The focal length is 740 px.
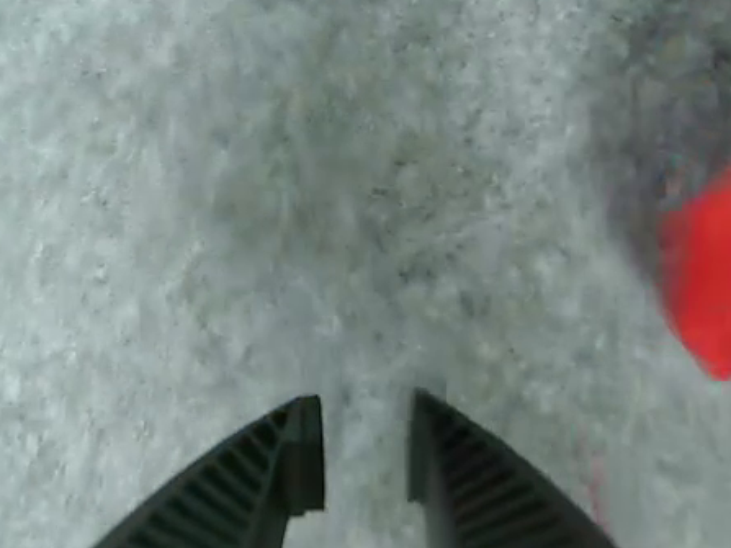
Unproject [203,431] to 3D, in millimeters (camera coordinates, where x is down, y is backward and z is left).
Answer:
(40, -189, 42)

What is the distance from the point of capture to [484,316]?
0.175 meters

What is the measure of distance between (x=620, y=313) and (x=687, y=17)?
2.69 inches

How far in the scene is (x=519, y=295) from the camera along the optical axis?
0.174 m

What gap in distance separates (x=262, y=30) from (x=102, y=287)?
0.259 ft

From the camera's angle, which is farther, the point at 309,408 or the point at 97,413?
the point at 97,413

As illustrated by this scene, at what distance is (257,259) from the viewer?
18.7 cm

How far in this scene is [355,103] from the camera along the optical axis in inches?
7.24

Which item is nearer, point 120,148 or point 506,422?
point 506,422

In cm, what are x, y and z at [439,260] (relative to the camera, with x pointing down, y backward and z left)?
(-0.3, -17.8, -1.8)

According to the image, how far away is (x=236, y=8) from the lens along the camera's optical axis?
0.191 meters

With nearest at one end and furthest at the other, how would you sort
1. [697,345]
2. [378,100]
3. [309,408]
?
[309,408] → [697,345] → [378,100]

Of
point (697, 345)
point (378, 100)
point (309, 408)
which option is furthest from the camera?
point (378, 100)

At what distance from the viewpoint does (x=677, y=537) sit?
0.542ft

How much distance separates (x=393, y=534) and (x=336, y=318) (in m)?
0.054

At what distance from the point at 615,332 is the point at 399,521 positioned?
0.068 metres

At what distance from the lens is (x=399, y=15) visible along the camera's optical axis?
0.182 meters

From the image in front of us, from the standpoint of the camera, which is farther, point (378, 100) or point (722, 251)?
point (378, 100)

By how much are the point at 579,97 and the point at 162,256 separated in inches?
4.36

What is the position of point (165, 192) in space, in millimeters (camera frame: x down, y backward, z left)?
(-21, -193, 52)

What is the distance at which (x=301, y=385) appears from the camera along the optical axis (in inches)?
7.24

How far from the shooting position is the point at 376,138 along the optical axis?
18.2 centimetres

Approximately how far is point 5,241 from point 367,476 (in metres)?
0.117
